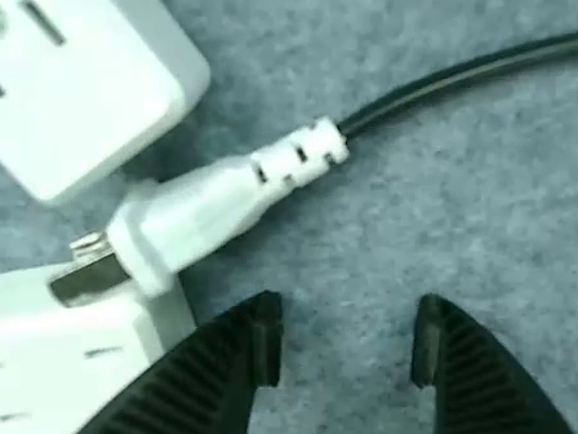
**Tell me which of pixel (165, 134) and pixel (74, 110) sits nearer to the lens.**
Pixel (74, 110)

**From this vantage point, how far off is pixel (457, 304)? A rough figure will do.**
About 117 mm

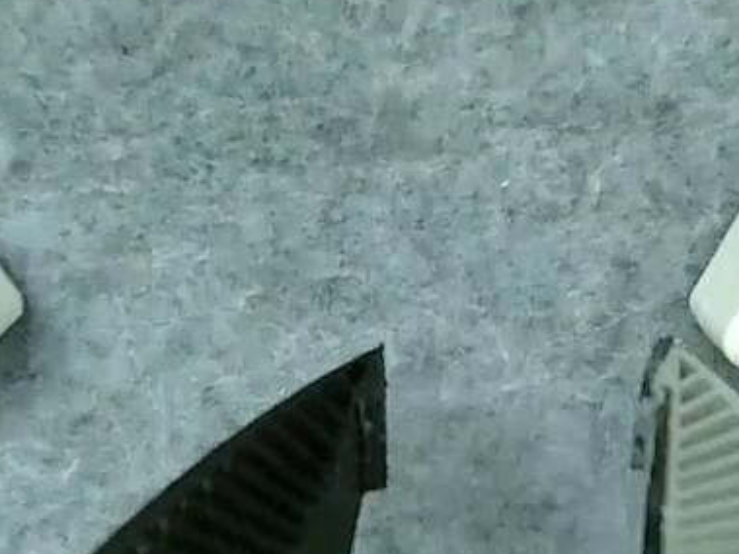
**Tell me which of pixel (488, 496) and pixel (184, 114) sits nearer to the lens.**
Pixel (184, 114)

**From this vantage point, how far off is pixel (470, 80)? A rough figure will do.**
About 128 mm

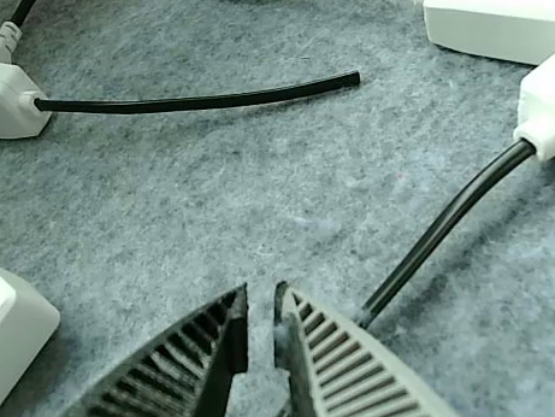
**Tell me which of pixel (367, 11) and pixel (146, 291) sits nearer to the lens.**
Pixel (146, 291)

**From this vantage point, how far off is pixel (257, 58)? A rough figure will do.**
About 219 mm

